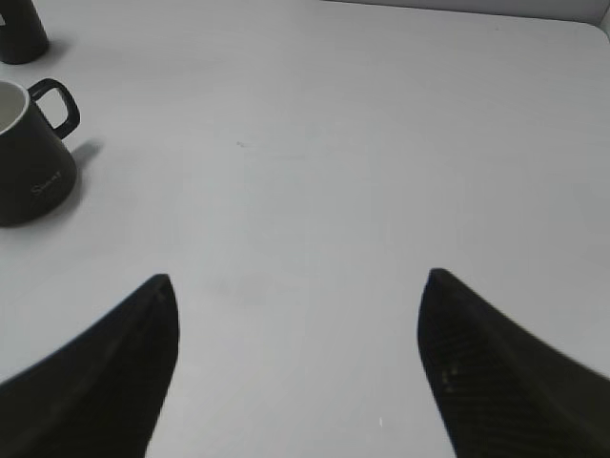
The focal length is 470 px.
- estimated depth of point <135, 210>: 40.6cm
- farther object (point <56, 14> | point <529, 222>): Point <56, 14>
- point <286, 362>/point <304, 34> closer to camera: Point <286, 362>
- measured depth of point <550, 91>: 51.2cm
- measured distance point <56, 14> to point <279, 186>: 41.5cm
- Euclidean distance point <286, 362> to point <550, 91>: 41.0cm
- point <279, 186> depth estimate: 42.4cm
